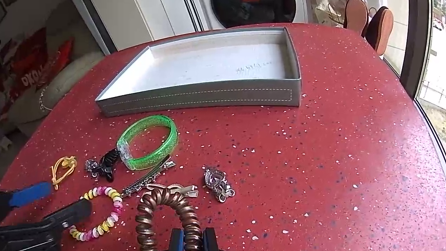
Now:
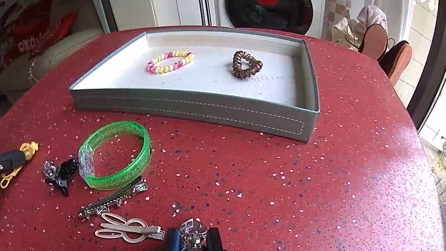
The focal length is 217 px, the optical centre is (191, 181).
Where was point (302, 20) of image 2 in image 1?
[288, 9]
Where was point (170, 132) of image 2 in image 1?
[189, 119]
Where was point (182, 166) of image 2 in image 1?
[205, 140]
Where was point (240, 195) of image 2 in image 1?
[253, 151]
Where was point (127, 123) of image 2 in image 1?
[154, 117]
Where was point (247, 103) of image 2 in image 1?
[245, 84]
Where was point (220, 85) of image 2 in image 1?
[222, 77]
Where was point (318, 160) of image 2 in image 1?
[311, 117]
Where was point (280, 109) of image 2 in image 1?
[271, 83]
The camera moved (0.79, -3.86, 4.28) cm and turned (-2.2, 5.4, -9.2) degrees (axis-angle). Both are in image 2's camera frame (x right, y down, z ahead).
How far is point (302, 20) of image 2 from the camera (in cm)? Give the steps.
Match in image 1: (288, 9)
Lens distortion: too large to triangulate
Depth ≈ 81.0 cm
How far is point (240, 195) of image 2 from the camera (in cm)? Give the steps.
Match in image 1: (253, 151)
Lens distortion: small
Corrected for the turn = (253, 151) rotated by (2.2, -5.4, 9.2) degrees = (236, 152)
Shift in y = 152 - 195 = -43 px
Pixels from centre = 152 - 181 = -29 px
Depth = (focal length × move down - pixels from centre × move ahead) / shift = (217 × (-3.86) - (-29) × 4.28) / (-43) = (-837.62 - (-124.12)) / (-43) = -713.5 / (-43) = 16.6 cm
